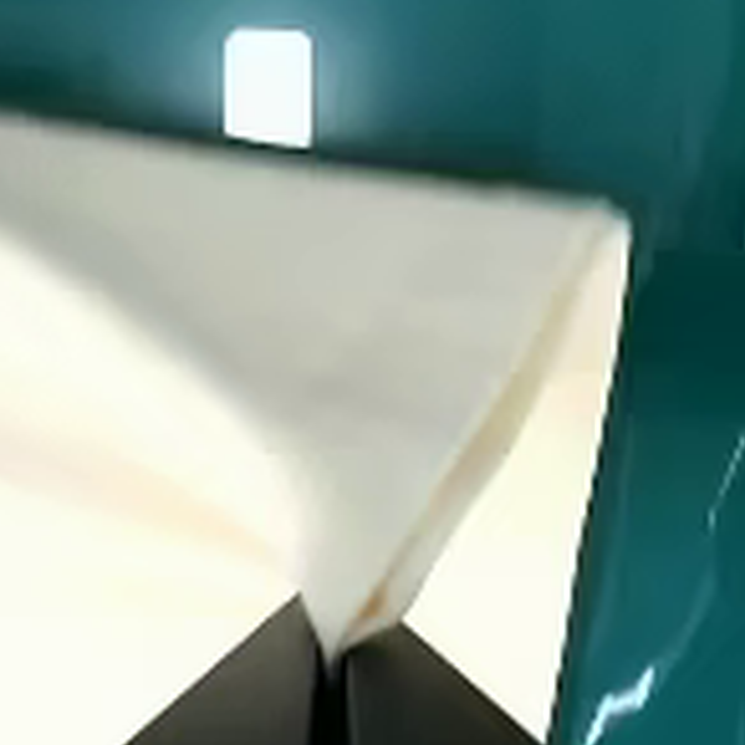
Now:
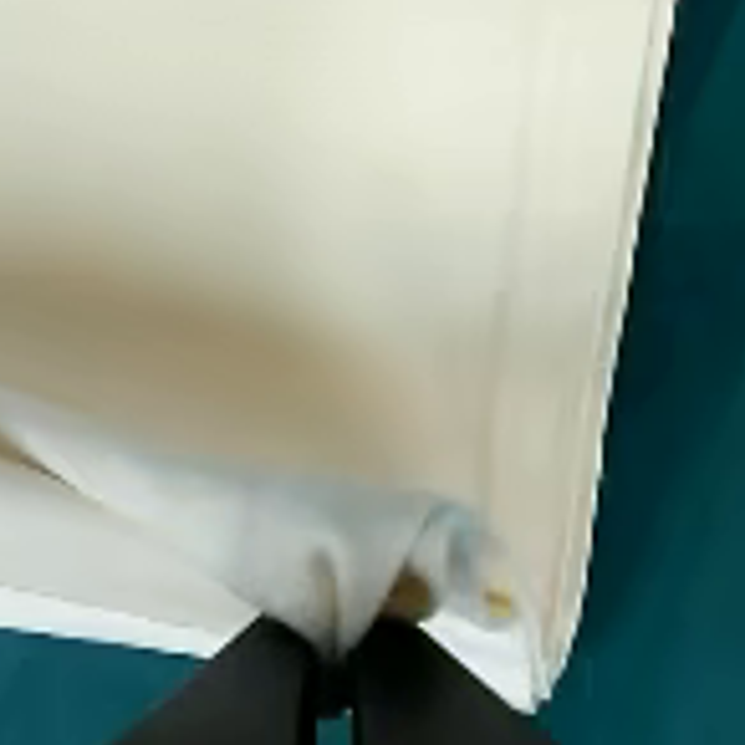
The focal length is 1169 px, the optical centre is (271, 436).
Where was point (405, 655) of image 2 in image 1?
on the gripper
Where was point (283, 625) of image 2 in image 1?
on the gripper
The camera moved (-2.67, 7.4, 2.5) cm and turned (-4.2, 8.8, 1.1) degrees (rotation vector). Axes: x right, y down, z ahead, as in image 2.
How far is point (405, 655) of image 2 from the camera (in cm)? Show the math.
In image 1: it moves with the camera, so can't triangulate
Depth ≈ 13.6 cm
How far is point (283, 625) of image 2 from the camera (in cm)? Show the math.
In image 1: it moves with the camera, so can't triangulate
Depth ≈ 14.6 cm
